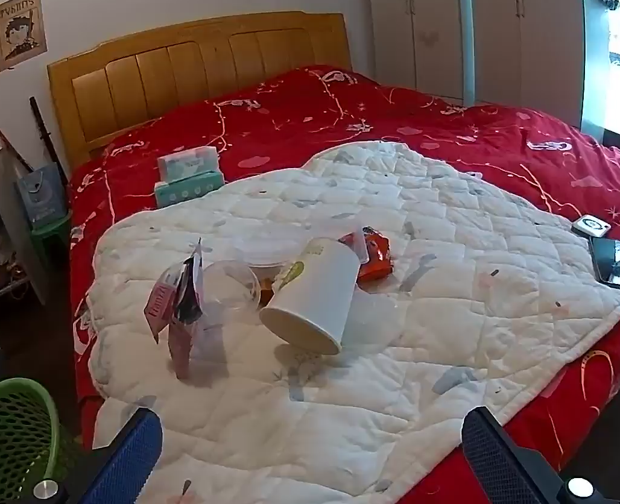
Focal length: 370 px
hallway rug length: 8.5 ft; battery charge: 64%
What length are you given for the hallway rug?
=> 8.5 ft
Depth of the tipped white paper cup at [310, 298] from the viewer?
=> 28.7 cm
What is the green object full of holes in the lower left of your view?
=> It is a plastic basket.
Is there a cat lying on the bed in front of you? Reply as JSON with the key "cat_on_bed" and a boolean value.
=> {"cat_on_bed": false}
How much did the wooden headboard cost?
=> Can't tell from the photo.
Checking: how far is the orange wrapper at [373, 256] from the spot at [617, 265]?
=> 36.4 cm
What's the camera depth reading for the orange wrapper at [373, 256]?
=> 41.5 cm
